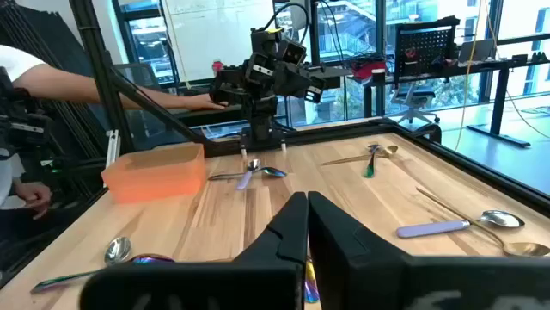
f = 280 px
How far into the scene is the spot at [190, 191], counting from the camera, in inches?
Estimated at 22.1 inches.
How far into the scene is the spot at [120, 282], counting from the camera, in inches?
Estimated at 1.4 inches.
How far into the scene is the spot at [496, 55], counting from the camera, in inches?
Estimated at 100.1 inches.
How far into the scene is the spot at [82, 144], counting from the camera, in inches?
Estimated at 95.0 inches.
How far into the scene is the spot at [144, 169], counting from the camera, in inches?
Estimated at 21.1 inches.
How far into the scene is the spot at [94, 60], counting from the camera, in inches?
Estimated at 25.2 inches.
